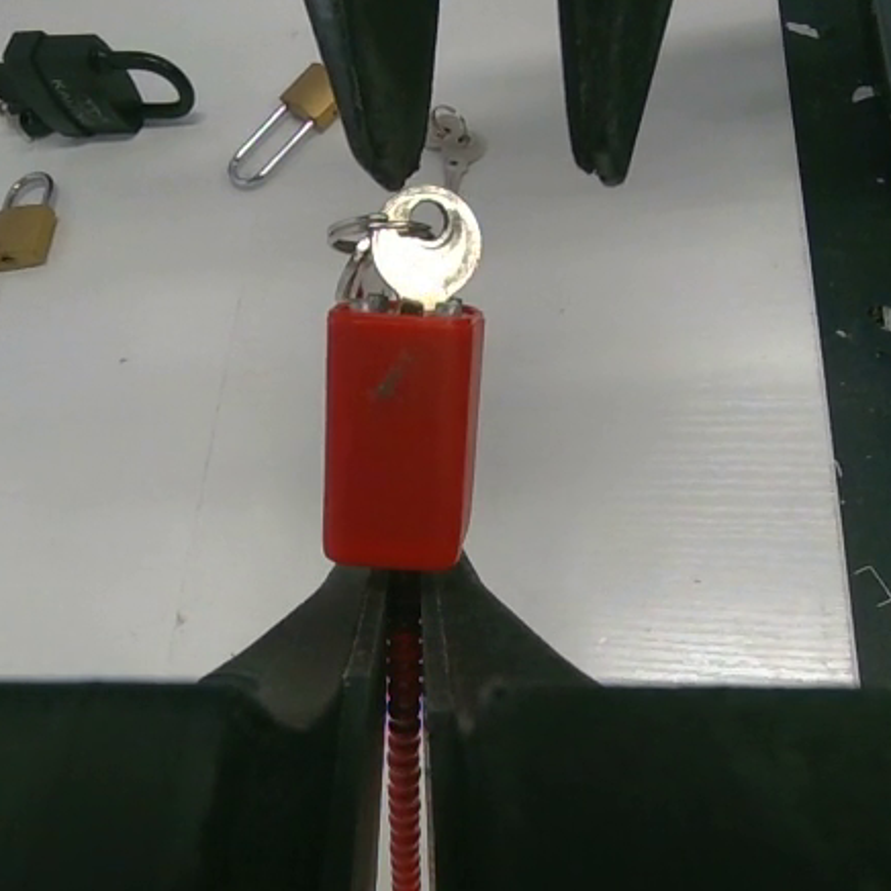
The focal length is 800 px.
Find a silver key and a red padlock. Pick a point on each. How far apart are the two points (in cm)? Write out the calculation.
Silver key: at (426, 270), depth ≈ 10.1 cm
Red padlock: at (403, 370), depth ≈ 9.0 cm
Gap across the image ≈ 1.4 cm
Depth gap = 10.1 - 9.0 = 1.1 cm
Straight-line distance = √(gap across the image² + depth gap²) = √(1.4² + 1.1²) = 1.8 cm
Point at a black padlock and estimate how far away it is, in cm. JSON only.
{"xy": [58, 84], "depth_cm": 39.5}
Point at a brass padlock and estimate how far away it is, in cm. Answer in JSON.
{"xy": [21, 229], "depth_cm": 40.6}
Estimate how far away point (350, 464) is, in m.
0.092
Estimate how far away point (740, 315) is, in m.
0.297
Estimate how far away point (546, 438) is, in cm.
29.7
